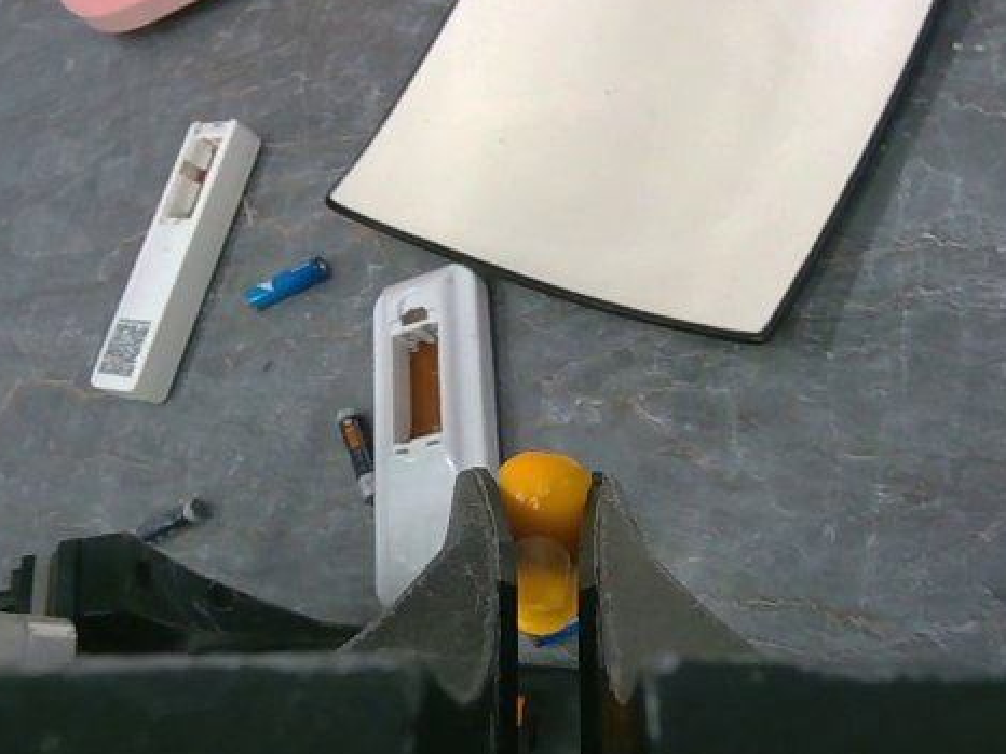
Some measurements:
Based on the photo, the length of the long white remote @ [158, 312] is estimated at 149 millimetres.
Measured across, the long white remote @ [158, 312] comes to 38 millimetres.
Seen from the camera, the blue battery @ [316, 271] lies at a depth of 381 millimetres.
